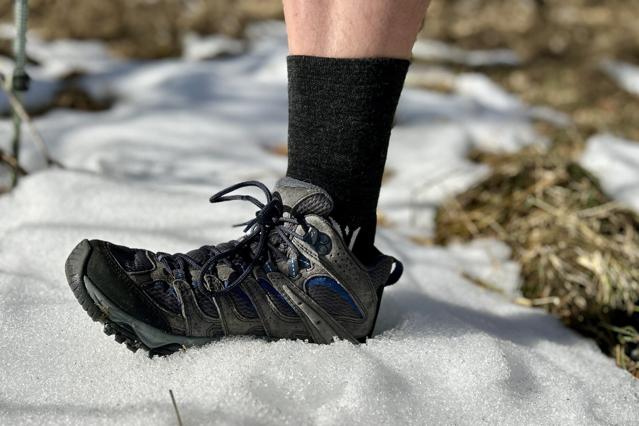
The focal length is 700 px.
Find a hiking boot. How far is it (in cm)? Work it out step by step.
Position in the image: (237, 281)
Opposite edges: (75, 295), (399, 264)
Apparent span = √((399 − 75)² + (295 − 264)²) = 325 px
True span ≈ 30.3 cm
Distance from the camera = focal length × true span ÷ apparent span = 700 × 30.3 ÷ 325 = 65.3 cm
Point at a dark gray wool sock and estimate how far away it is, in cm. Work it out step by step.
Position in the image: (343, 135)
Opposite edges: (338, 60), (362, 261)
Apparent span = √((362 − 338)² + (261 − 60)²) = 202 px
True span ≈ 18.5 cm
Distance from the camera = focal length × true span ÷ apparent span = 700 × 18.5 ÷ 202 = 64.1 cm
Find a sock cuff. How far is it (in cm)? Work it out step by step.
Position in the image: (346, 68)
Opposite edges: (287, 66), (408, 69)
Apparent span = √((408 − 287)² + (69 − 66)²) = 121 px
True span ≈ 10.7 cm
Distance from the camera = focal length × true span ÷ apparent span = 700 × 10.7 ÷ 121 = 61.9 cm
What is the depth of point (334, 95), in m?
0.625
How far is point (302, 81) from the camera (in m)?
0.636
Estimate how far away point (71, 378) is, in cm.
61.2
